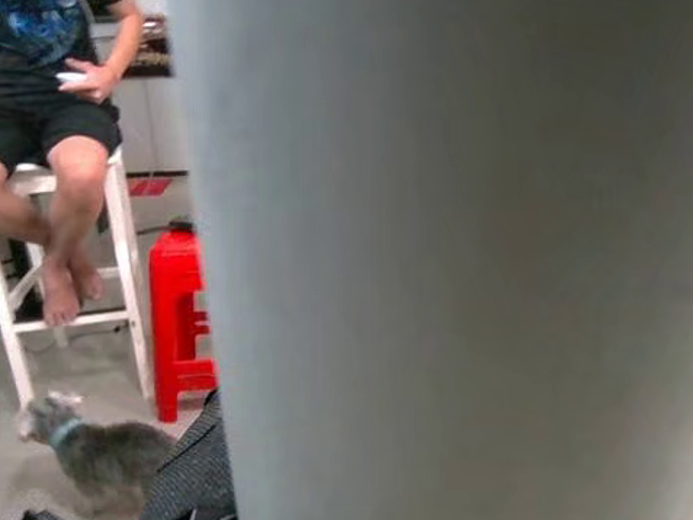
the spot at pixel (516, 209) depth from viewpoint	3.9 centimetres
the spot at pixel (602, 224) camera range	3.9 centimetres
lens-to-spot at pixel (324, 3) distance	3.8 centimetres
sensor-to-spot at pixel (416, 253) distance	4.1 centimetres
depth at the spot at pixel (292, 131)	4.2 centimetres
line length the spot at pixel (366, 464) to the spot at pixel (516, 209)	2.5 centimetres
the spot at pixel (366, 464) depth estimate	4.9 centimetres
